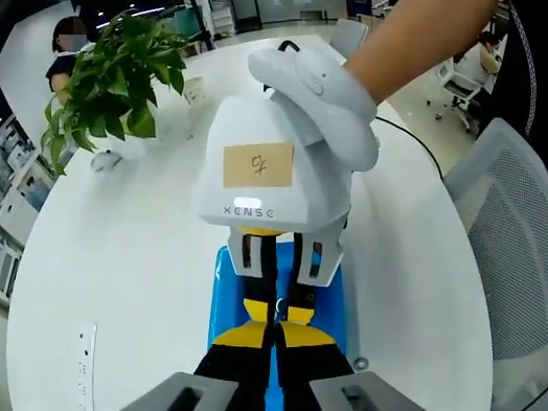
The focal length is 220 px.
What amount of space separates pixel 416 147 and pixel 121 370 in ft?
1.996

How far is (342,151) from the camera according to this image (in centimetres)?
6.9

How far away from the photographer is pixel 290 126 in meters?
0.073

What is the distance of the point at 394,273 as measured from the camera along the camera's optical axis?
0.225 metres

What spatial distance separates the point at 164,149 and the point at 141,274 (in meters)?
0.306

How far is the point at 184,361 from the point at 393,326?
241 millimetres

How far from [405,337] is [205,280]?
0.813 ft

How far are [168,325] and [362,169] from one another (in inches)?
10.72

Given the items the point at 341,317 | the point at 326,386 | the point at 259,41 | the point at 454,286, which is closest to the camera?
the point at 326,386

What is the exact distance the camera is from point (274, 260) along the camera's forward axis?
175 millimetres

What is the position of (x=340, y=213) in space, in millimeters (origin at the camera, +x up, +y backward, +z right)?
(-3, -91, 28)

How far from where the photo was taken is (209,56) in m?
1.062

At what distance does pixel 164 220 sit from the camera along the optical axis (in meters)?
0.327

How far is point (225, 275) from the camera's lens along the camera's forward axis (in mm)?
213

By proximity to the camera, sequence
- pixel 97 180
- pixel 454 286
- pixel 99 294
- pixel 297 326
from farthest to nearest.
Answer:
pixel 97 180
pixel 99 294
pixel 454 286
pixel 297 326

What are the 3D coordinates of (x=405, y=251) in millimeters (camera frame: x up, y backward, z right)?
(-55, -239, 166)

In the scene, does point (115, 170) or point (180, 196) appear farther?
point (115, 170)

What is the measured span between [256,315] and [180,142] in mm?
428

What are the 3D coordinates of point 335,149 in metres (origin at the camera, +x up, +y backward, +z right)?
(0.019, -0.070, 0.020)

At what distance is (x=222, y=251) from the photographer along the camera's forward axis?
0.217m

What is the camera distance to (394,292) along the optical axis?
21.2 cm

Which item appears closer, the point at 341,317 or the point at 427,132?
the point at 341,317

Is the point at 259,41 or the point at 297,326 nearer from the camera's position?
the point at 297,326
